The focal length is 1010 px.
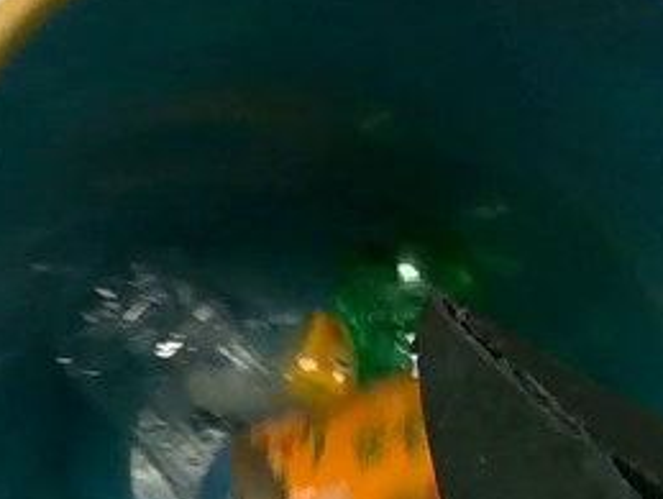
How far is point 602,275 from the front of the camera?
367 mm

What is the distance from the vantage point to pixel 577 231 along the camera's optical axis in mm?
368

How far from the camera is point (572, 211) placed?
0.364 m

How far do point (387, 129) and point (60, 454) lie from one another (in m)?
0.190

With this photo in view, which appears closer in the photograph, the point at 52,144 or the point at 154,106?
the point at 52,144

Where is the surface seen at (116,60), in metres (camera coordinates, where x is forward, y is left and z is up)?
(0.289, 0.064, 0.056)

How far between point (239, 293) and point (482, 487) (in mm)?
324

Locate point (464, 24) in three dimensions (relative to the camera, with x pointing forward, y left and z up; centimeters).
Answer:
(31.8, -4.1, 7.0)

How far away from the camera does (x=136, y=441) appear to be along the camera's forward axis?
42.1 cm

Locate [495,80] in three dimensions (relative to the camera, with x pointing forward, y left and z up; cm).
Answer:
(33.7, -5.3, 5.6)

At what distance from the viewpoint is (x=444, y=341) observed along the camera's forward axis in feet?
0.458

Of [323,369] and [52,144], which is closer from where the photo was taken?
[52,144]

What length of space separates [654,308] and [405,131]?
10.4cm

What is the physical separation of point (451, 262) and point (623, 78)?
0.445 ft

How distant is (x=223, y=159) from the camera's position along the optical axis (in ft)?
1.230

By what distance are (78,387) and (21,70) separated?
6.10 inches

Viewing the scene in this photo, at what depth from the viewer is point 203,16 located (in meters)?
0.297

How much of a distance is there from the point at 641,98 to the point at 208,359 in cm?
18.9

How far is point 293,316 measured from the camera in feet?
1.536

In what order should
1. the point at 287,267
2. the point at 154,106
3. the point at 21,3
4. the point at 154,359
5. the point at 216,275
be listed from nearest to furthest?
the point at 21,3 < the point at 154,106 < the point at 154,359 < the point at 216,275 < the point at 287,267

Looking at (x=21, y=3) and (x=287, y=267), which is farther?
(x=287, y=267)

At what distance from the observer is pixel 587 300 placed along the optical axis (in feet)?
1.250

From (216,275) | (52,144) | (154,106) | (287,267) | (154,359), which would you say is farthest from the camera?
(287,267)
